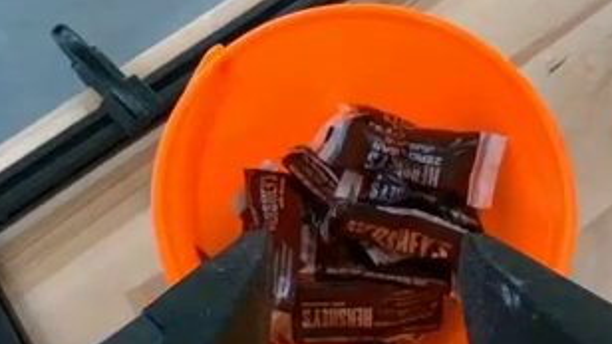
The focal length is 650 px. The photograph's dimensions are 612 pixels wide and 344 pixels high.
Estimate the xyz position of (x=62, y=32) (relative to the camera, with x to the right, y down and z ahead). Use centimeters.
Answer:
(-13.3, -7.6, 35.1)

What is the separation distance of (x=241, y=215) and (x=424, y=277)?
0.287 feet

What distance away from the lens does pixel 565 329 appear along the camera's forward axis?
7.2 cm

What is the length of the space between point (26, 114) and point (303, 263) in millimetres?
1227

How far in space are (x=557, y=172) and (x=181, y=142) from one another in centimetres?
13.7

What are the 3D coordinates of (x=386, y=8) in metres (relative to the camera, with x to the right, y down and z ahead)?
(0.031, -0.063, 0.247)

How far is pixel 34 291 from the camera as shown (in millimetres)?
338

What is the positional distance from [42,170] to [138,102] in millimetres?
65

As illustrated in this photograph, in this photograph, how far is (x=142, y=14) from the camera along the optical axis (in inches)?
55.45

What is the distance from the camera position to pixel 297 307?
11.08 inches

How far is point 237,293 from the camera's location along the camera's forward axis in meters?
0.08

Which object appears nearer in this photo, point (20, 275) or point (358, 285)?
point (358, 285)

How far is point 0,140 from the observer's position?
133.1 cm

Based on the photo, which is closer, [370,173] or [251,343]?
[251,343]

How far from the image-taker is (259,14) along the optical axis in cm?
36.3

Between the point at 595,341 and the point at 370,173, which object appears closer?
the point at 595,341

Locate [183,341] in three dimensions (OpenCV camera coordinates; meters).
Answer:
(-0.013, 0.018, 0.069)

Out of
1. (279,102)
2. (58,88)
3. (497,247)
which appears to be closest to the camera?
(497,247)

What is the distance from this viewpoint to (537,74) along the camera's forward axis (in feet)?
1.18

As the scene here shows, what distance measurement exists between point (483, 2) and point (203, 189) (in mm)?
212

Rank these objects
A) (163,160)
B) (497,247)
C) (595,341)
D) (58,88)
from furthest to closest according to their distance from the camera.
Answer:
(58,88), (163,160), (497,247), (595,341)

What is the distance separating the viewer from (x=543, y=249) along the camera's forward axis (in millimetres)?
229

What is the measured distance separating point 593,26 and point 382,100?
0.546 feet
